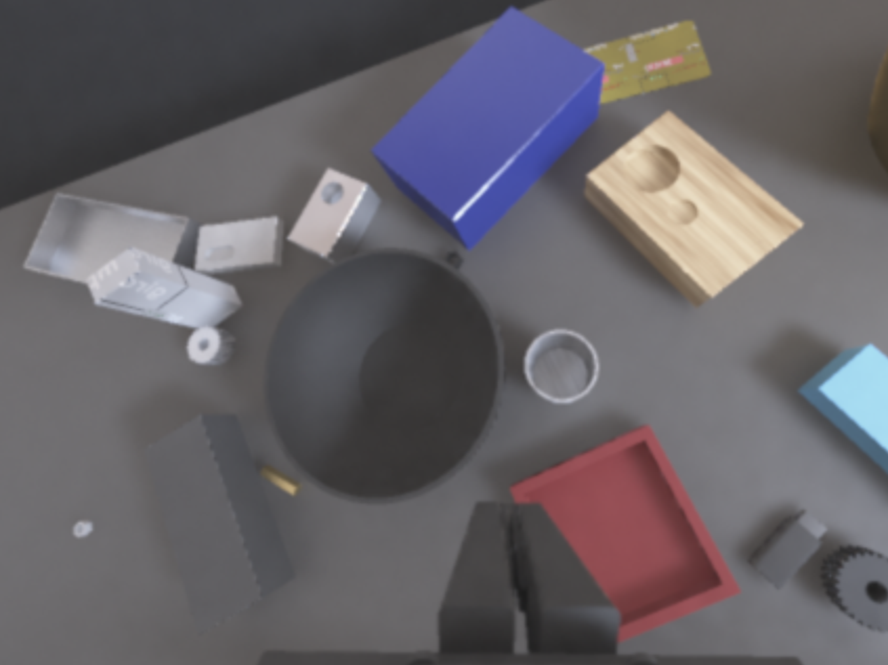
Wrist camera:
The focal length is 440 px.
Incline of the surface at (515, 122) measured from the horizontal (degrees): 0 deg
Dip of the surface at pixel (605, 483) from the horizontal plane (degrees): 0 deg
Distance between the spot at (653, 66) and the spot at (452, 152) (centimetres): 18 centimetres
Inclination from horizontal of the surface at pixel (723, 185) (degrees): 0 deg
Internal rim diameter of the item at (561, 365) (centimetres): 4 centimetres
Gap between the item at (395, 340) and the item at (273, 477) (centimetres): 5 centimetres
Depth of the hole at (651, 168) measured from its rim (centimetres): 1 centimetre
